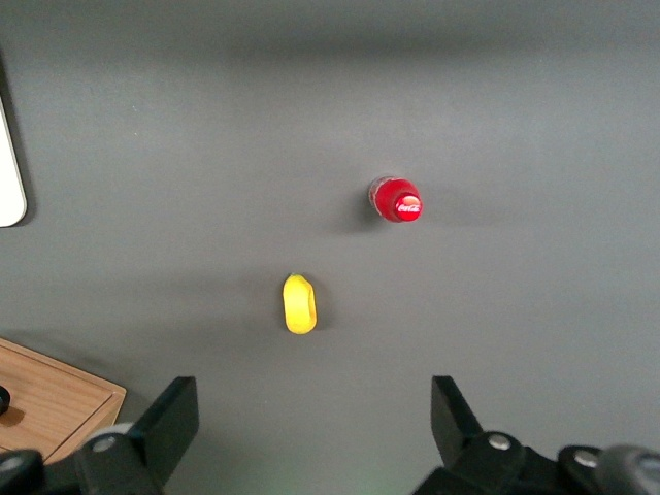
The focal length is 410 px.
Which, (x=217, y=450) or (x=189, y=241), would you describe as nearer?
(x=189, y=241)

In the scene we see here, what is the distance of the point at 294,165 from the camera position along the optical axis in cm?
56.1

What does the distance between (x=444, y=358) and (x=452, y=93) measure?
0.391 metres

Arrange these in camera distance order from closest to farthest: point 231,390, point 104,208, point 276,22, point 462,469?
point 462,469, point 276,22, point 104,208, point 231,390

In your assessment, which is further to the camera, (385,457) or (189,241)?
(385,457)

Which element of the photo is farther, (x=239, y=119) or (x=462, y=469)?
(x=239, y=119)

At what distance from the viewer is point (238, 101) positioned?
542mm

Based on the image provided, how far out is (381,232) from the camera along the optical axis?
0.586 m

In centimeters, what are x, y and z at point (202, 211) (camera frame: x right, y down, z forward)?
(-18.7, -4.6, 57.1)

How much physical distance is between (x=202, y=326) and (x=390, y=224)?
31.6cm

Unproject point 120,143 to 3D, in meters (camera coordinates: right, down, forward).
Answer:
(-0.289, -0.135, 0.549)

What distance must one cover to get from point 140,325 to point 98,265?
0.105m

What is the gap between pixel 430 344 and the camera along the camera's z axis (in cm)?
63.0

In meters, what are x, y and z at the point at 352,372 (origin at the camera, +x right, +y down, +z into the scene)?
(0.025, 0.199, 0.634)

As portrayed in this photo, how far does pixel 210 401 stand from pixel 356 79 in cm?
52.4

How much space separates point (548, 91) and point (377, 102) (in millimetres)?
231

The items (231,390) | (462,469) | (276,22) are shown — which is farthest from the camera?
(231,390)

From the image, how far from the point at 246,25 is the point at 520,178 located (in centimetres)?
41.9

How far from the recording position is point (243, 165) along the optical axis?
558 millimetres

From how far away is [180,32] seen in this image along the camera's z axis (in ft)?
1.708

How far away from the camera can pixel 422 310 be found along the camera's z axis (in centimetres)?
61.8

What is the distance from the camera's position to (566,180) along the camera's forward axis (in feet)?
1.912

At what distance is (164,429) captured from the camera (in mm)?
117
